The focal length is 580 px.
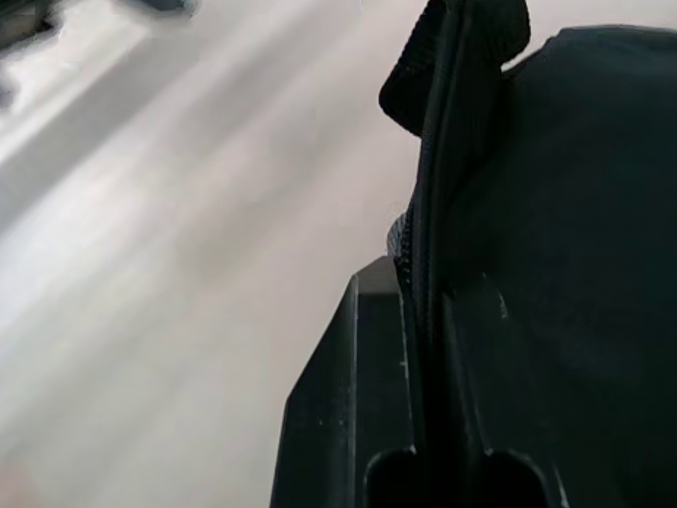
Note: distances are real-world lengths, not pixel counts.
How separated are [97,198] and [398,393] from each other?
33.0 cm

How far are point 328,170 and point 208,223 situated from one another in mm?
70

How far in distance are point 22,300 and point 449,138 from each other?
0.31 metres

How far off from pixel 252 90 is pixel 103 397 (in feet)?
0.64

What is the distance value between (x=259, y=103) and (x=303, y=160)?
0.06 metres

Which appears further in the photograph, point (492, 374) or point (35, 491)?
point (35, 491)

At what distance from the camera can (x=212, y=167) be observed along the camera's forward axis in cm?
33.4

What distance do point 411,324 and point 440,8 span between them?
2.21 inches

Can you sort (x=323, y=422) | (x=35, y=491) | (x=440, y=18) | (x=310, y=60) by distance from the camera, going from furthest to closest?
(x=310, y=60) > (x=35, y=491) > (x=440, y=18) > (x=323, y=422)

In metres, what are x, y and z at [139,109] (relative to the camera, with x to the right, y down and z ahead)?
(-0.131, -0.095, 0.382)

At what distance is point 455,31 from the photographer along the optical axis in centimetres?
9.0

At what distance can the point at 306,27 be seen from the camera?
1.221 ft

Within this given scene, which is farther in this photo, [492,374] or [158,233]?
[158,233]

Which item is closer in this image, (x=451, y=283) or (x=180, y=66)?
(x=451, y=283)

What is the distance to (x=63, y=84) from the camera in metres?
0.43

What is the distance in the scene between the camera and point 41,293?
1.069ft

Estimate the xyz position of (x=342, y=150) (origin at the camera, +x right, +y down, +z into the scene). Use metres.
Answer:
(0.002, -0.056, 0.309)

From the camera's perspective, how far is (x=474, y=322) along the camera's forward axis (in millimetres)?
69

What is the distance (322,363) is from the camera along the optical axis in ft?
0.23

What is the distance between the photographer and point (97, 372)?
28.6 centimetres

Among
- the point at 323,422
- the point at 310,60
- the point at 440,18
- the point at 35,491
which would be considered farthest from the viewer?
the point at 310,60

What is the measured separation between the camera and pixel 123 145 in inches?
14.52

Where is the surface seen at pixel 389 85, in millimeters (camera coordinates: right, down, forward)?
(10, -32, 108)
